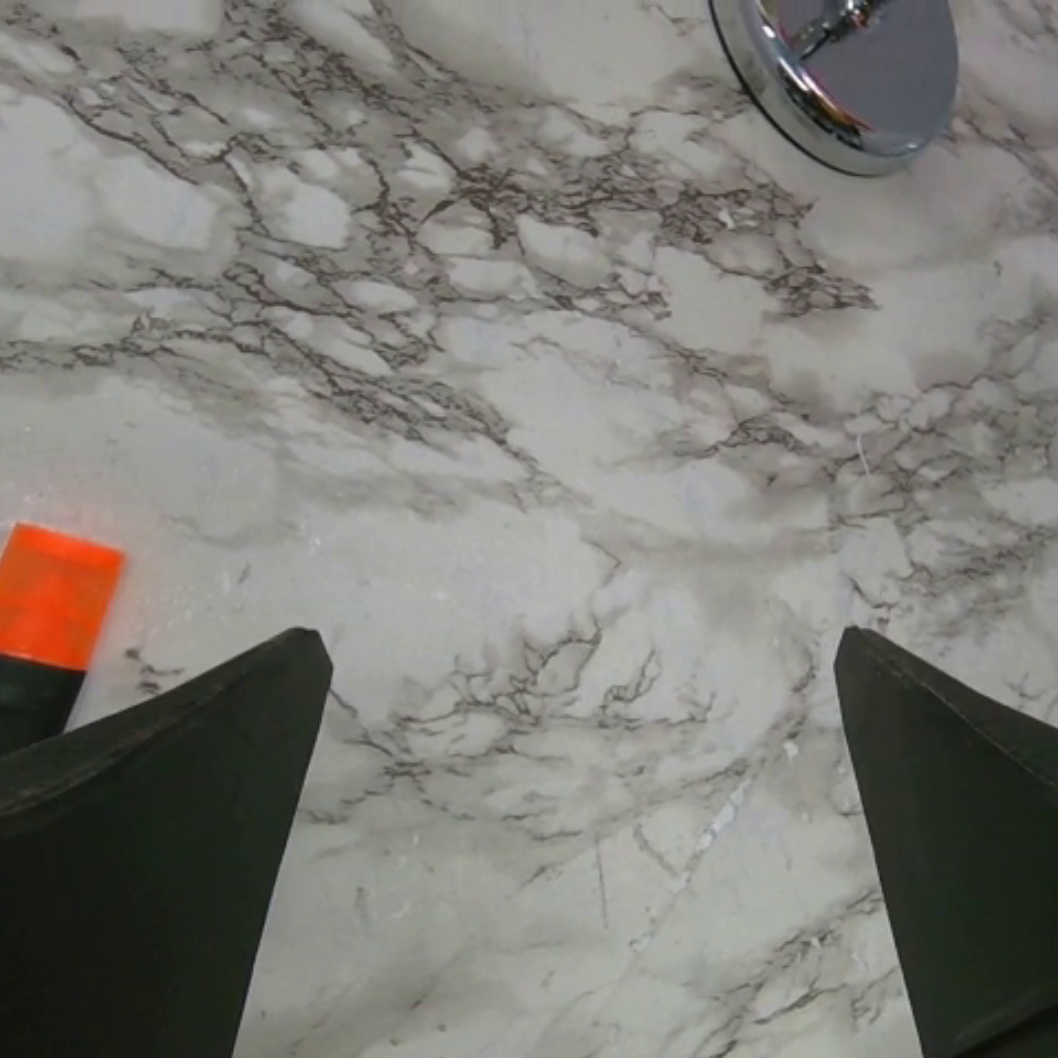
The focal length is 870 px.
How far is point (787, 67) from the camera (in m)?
0.375
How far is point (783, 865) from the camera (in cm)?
34.2
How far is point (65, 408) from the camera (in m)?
0.236
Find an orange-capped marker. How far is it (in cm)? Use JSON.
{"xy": [23, 662], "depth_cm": 21.0}
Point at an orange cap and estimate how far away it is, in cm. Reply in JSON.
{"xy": [42, 611], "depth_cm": 21.4}
